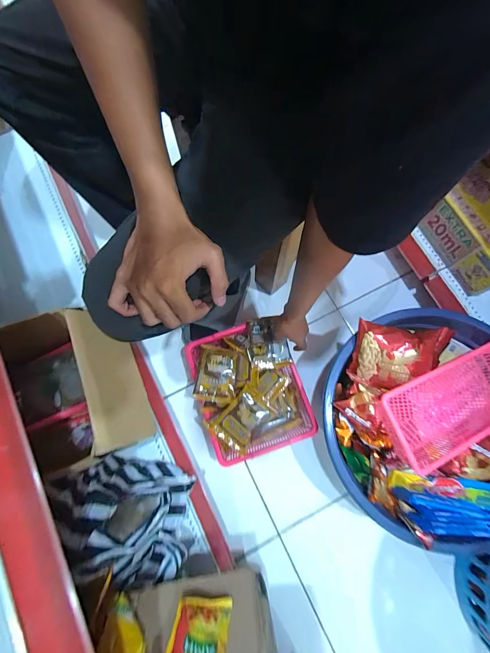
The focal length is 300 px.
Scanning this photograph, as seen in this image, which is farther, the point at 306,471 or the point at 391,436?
the point at 306,471

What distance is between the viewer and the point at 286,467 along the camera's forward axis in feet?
2.375

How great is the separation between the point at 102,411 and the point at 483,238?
807 millimetres

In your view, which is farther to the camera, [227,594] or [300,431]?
[300,431]

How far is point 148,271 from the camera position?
11.29 inches

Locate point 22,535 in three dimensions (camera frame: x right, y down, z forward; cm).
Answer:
(-20.4, 19.1, 27.2)

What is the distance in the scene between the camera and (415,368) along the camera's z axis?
57.7 centimetres

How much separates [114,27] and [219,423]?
61.3 centimetres

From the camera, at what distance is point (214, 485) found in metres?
0.711

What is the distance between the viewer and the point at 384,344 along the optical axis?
1.869ft

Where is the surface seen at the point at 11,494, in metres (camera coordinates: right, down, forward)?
(-0.221, 0.159, 0.282)

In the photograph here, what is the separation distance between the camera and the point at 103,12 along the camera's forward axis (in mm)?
229

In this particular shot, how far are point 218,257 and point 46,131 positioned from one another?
43.4cm

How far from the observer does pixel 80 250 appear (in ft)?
2.477

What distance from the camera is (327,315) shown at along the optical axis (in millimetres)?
839

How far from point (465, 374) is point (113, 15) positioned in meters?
0.765

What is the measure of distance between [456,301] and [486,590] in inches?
22.65

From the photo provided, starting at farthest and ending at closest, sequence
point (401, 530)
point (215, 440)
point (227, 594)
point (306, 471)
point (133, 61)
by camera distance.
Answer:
1. point (306, 471)
2. point (215, 440)
3. point (401, 530)
4. point (227, 594)
5. point (133, 61)

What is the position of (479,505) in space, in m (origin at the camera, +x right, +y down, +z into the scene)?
(0.418, 0.319, 0.530)

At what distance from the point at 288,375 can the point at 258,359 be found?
8.5cm

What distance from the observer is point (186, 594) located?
424mm

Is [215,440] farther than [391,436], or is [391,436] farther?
[215,440]

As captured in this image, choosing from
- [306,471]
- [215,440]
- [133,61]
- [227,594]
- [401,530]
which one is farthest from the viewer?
[306,471]
